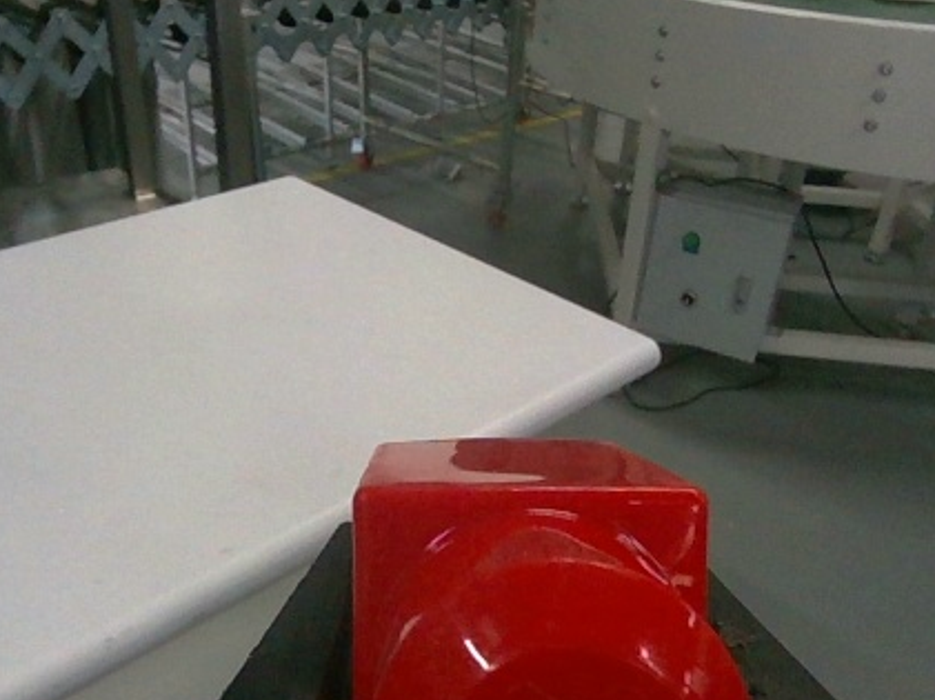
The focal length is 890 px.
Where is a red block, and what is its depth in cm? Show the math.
Location: (527, 583)
Opposite edges: (354, 655), (729, 655)
Size in pixels = 729 - 354 = 375 px
Physical size: about 3.0 cm
Distance = focal length * physical size / size in pixels = 890 * 3.0 / 375 = 7.1 cm
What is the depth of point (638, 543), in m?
0.075
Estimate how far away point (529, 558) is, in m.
0.068
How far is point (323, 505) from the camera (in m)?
0.503
